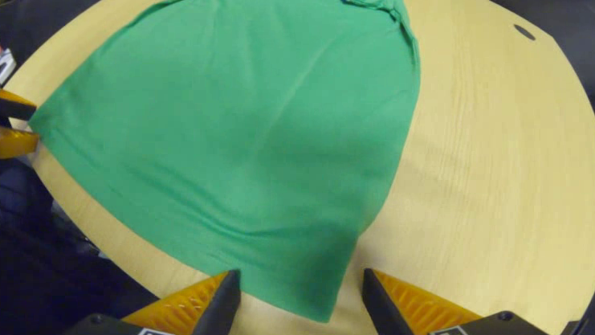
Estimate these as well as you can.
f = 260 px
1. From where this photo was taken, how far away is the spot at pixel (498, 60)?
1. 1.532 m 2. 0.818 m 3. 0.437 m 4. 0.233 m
4
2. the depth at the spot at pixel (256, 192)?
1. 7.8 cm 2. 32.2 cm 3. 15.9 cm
3
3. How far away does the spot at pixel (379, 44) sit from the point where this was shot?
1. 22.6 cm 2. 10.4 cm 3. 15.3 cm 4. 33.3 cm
1
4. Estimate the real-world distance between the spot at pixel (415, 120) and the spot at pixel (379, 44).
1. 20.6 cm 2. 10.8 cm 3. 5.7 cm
2
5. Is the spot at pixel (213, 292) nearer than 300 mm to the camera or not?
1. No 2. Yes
2
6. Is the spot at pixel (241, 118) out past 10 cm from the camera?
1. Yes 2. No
1
